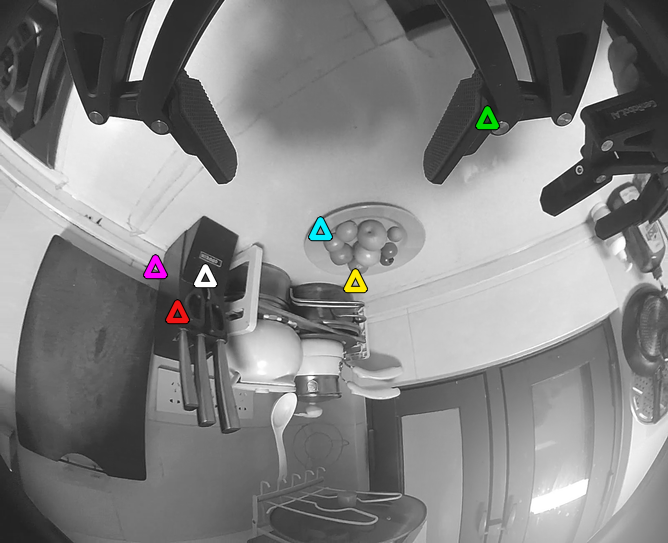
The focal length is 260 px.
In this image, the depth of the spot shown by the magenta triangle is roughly 46 cm.
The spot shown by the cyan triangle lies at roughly 42 cm from the camera.
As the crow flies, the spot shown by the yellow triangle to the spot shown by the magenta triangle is 47 cm.
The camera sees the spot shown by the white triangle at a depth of 38 cm.
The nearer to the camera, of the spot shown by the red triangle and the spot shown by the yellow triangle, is the spot shown by the red triangle.
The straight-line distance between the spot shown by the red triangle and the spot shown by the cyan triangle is 26 cm.
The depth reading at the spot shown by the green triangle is 6 cm.
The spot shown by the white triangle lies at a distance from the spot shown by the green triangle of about 41 cm.
